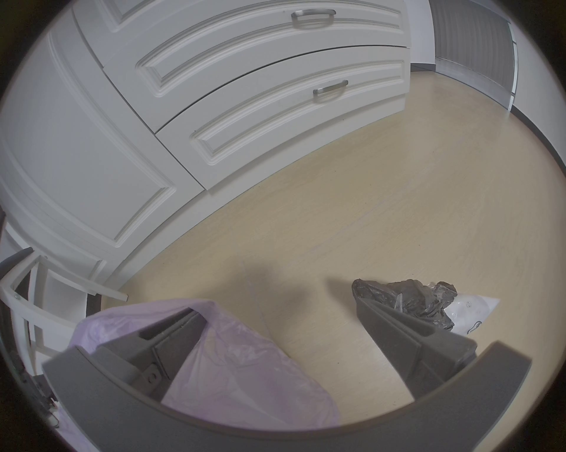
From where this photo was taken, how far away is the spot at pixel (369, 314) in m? 0.075
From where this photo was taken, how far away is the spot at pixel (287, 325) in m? 0.232
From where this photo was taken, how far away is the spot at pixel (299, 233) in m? 0.312
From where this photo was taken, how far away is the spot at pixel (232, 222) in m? 0.389
